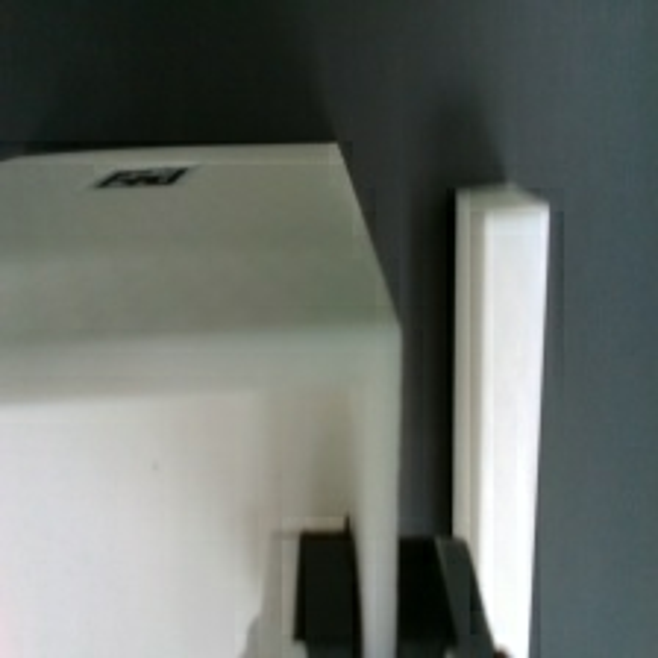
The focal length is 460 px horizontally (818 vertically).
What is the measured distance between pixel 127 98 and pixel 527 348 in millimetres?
146

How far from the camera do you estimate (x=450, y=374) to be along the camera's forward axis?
188 millimetres

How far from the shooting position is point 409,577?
0.301 feet

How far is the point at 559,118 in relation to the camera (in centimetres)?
17.3

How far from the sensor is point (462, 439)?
18.1cm

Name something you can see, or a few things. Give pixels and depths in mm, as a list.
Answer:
- white bar [500,383]: 157 mm

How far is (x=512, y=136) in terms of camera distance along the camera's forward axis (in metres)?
0.173

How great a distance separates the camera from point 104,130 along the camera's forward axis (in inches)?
6.49

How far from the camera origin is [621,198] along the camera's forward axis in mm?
179

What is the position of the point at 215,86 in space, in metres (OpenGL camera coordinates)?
(-0.042, 0.047, -0.164)

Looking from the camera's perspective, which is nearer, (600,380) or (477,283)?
(477,283)

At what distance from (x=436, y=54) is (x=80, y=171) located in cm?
11.8

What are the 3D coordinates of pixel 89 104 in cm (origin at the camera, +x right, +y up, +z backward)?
(-8.5, 4.3, -16.3)

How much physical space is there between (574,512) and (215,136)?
172 mm

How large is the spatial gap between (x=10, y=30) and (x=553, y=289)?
0.671 feet

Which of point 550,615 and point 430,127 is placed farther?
point 550,615

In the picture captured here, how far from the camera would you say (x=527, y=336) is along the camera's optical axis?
15.4 centimetres
